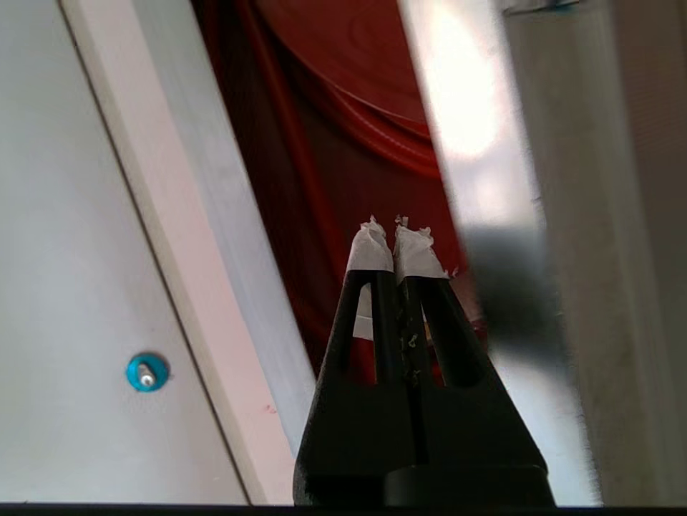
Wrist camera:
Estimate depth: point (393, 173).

49.0cm.

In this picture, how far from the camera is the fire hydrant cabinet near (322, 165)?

47.5cm.

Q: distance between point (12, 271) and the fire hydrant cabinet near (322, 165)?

38.4cm.

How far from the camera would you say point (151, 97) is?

49.8cm.

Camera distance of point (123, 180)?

54.3cm.

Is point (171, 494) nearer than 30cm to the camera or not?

No.

